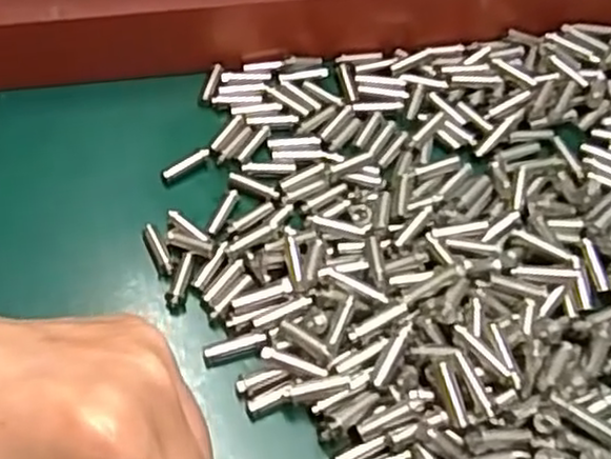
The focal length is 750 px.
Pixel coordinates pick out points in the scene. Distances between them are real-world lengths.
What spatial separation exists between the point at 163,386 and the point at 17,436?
0.04m

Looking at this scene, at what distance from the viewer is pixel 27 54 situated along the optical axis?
29.2 centimetres

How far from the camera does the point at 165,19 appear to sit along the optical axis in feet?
0.97

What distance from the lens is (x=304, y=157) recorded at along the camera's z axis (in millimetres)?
300

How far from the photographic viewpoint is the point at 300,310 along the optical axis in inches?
10.06

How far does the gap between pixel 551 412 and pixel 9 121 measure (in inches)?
9.04

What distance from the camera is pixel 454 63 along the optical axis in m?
0.33

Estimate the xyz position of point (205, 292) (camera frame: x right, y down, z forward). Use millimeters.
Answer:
(-36, 22, 263)

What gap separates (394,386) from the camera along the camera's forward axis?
0.24 metres

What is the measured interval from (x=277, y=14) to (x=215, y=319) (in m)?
0.13

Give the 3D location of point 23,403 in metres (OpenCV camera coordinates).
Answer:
(-0.067, 0.041, 0.172)

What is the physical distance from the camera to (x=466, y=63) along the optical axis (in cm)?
33.1

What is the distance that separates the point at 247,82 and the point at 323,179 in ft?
0.19

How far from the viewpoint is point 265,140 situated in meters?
0.30

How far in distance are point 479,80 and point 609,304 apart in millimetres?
105

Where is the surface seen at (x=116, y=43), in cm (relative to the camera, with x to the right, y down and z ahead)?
(-7.9, -7.8, 29.9)

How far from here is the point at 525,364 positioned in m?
0.25
